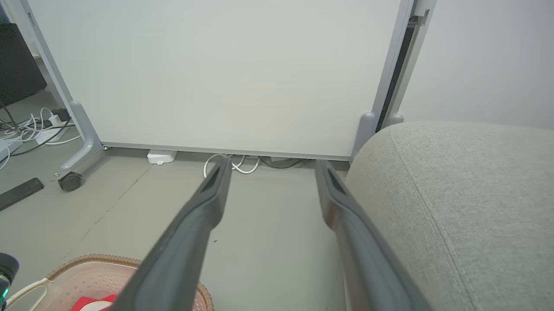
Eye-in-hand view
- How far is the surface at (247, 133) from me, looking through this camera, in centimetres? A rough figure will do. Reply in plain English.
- Relative to the camera, the surface at (247, 133) sits at a depth of 70 cm.
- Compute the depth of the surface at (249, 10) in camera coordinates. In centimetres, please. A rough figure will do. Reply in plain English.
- Seen from the camera, the surface at (249, 10) lies at a depth of 49 cm.
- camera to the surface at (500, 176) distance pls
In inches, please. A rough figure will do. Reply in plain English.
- Seen from the camera, the surface at (500, 176) lies at a depth of 8 in.
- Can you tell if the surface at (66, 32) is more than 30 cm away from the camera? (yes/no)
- Yes.
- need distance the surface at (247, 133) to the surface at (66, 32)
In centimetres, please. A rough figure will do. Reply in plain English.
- Measured point to point, the surface at (247, 133) and the surface at (66, 32) are 58 cm apart.
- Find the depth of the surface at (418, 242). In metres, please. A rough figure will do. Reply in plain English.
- The camera is separated from the surface at (418, 242) by 0.20 m.
